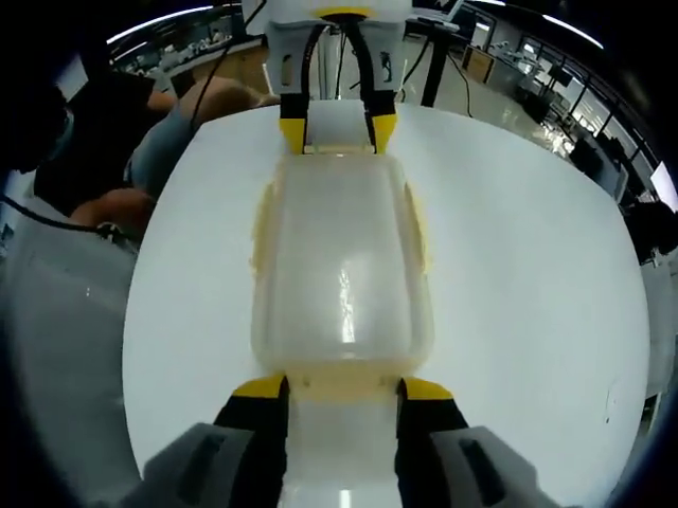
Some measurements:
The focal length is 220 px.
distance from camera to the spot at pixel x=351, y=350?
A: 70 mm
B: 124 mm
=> B
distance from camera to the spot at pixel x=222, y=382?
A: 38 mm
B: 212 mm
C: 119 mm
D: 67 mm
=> C
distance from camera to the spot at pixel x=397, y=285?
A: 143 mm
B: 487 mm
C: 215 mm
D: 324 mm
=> A
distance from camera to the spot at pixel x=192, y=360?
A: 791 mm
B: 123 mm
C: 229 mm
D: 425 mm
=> B
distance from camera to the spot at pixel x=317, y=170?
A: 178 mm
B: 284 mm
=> A
